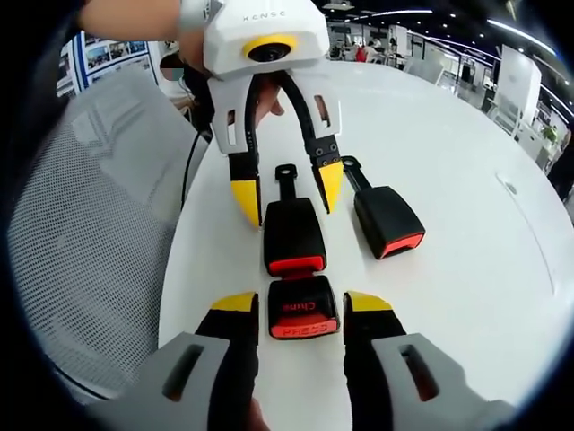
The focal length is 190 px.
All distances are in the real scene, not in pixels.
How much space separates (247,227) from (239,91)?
141mm

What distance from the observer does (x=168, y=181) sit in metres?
0.253

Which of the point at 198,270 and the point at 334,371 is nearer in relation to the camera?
the point at 334,371

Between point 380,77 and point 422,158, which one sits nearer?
point 422,158

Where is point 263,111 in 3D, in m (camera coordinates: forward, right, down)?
(0.159, -0.028, -0.095)

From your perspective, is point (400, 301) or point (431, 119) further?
point (431, 119)

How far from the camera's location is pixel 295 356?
121mm

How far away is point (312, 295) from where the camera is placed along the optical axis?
0.129 metres

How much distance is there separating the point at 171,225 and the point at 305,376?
0.249 m

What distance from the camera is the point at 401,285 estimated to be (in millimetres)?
150

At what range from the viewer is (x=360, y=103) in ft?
1.487

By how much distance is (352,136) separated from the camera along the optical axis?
32.4 cm

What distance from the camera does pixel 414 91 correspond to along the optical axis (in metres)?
0.589

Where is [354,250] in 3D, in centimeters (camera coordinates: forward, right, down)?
(18.0, 6.1, 3.7)

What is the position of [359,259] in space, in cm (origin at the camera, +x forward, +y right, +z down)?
(17.3, 6.4, 4.5)

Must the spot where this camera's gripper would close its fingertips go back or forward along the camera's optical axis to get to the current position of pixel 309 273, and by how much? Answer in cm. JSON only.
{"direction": "forward", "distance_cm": 3.0}

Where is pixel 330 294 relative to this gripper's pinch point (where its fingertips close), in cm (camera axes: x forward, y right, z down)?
(0.6, 2.4, -0.2)

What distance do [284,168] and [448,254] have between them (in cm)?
24.2

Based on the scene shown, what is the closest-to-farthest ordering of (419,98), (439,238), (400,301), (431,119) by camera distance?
(400,301), (439,238), (431,119), (419,98)

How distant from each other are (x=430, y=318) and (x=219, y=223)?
0.825ft

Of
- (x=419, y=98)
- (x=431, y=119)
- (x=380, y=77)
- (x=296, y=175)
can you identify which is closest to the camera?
(x=296, y=175)

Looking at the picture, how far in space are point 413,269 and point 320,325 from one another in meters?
0.112

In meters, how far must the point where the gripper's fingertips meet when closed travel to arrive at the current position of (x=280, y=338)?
0.038

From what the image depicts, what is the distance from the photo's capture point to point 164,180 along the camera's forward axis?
0.247 meters

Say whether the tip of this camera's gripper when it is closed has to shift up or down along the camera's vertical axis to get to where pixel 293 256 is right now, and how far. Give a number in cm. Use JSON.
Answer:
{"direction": "up", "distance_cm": 2.8}

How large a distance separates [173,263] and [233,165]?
136mm

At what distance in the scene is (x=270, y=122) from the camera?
38.7 centimetres
